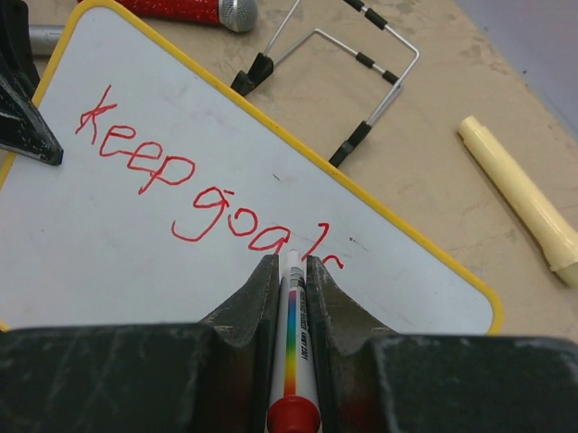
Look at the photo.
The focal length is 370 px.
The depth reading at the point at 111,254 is 27.6 cm.
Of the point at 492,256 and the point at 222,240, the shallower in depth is the point at 222,240.
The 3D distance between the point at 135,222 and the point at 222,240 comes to 6.8 cm.
